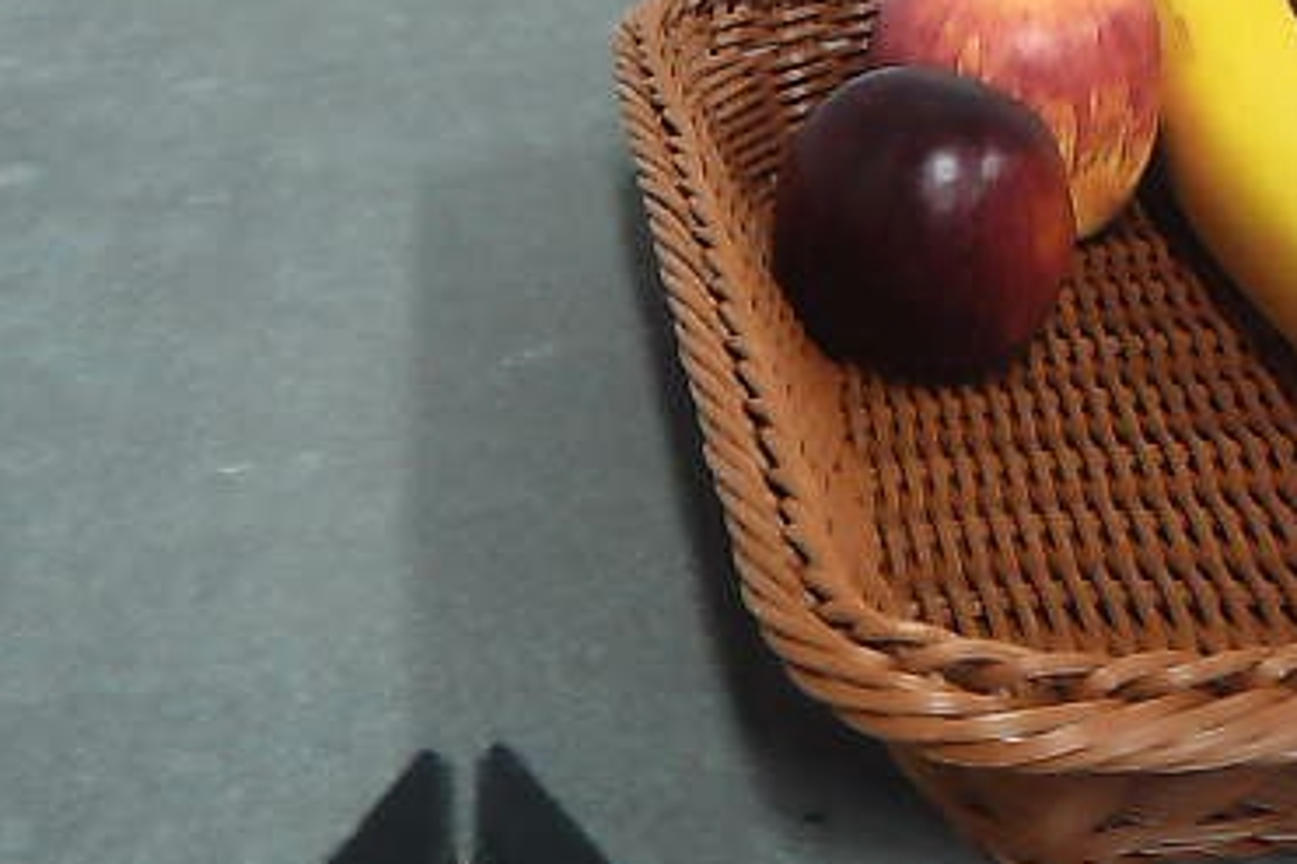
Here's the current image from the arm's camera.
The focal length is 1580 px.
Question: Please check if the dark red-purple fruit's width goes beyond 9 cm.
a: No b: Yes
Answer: a

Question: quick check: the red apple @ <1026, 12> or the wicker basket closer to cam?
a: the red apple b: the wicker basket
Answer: b

